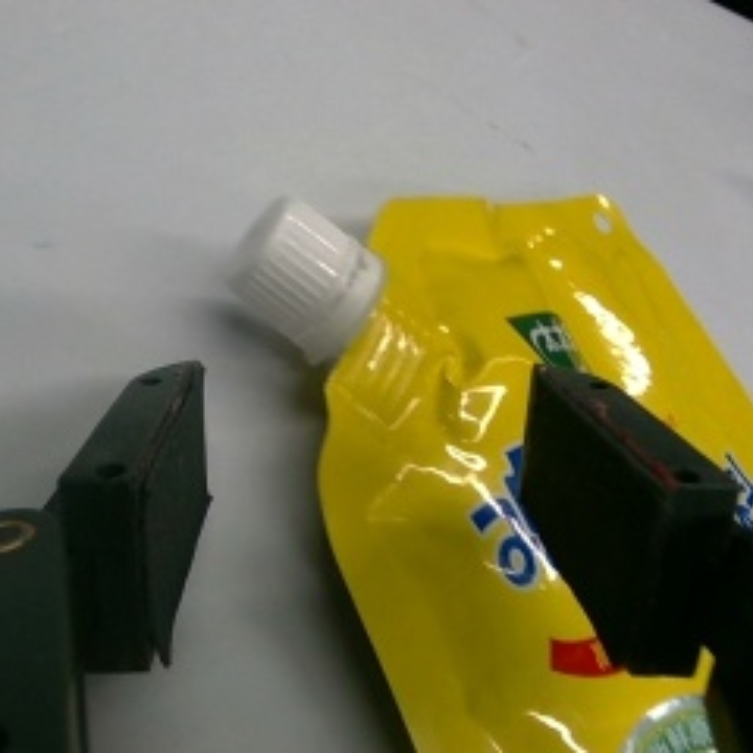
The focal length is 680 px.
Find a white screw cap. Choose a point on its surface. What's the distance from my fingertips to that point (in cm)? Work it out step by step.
Where the fingertips would meet: at (359, 422), depth ~ 11.4 cm
White screw cap: at (302, 274), depth ~ 11.6 cm
Forward = object depth - fingertip depth = 11.6 - 11.4 = 0.2 cm
Right of the fingertips ~ -0.9 cm
Down from the fingertips ~ -2.5 cm
Straight-line distance = sqrt(forward**2 + right**2 + down**2) = sqrt(0.2**2 + (-0.9)**2 + (-2.5)**2) = 2.7 cm
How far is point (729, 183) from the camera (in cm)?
30.4
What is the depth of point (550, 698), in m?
0.09
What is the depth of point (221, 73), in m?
0.17
